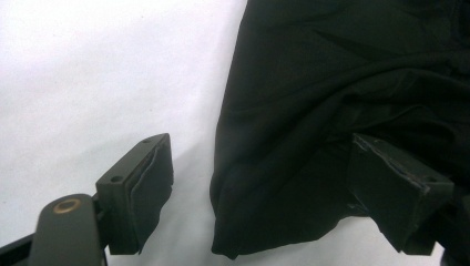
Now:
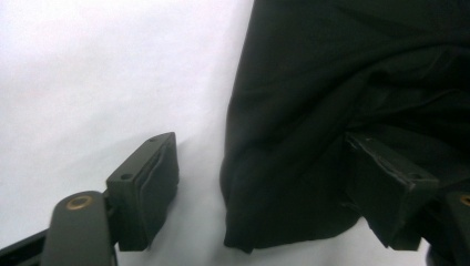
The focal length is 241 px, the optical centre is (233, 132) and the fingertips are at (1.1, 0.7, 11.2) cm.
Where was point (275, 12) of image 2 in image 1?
[259, 37]
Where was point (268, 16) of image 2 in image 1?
[253, 40]
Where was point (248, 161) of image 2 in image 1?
[235, 175]
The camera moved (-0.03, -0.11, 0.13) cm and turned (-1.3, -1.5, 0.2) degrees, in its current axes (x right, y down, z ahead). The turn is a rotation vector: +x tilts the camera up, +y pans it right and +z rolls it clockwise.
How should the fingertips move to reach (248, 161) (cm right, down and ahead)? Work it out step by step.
In image 1: (235, 175)
Lens distortion: small
Corrected for the turn = (235, 175) rotated by (1.3, 1.5, -0.2) degrees = (241, 169)
Disparity in y = 169 - 161 = 8 px, too small to triangulate
Estimated depth ≈ 8.8 cm
Right of the camera = (x - centre x) * depth / focal length = (248 - 233) * 8.8 / 241 = 0.5 cm
Down from the camera = (y - centre y) * depth / focal length = (161 - 132) * 8.8 / 241 = 1.1 cm
Offset = (right, down, depth) - fingertips = (0.5, 1.1, 8.8) - (1.1, 0.7, 11.2) = (-0.6, 0.4, -2.4) cm
Between the fingers? yes
